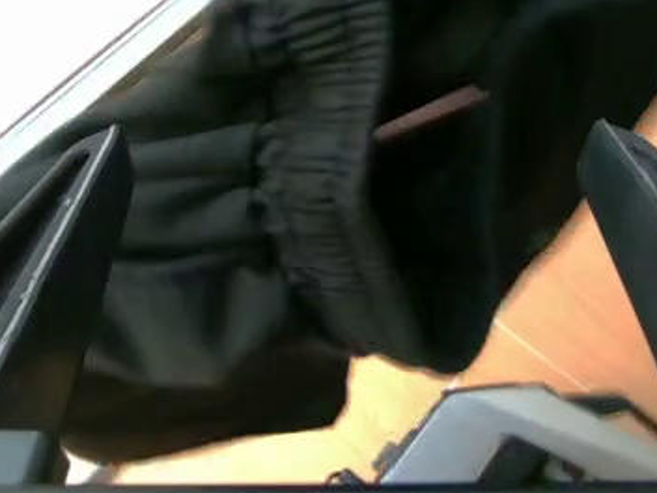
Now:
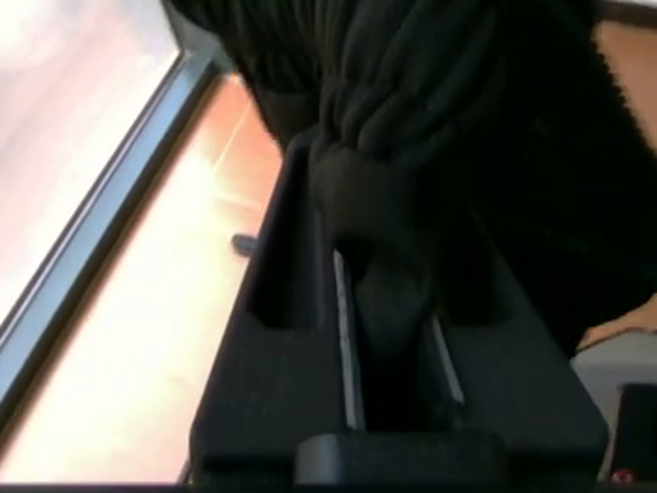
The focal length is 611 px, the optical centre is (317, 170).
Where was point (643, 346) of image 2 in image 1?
[541, 406]
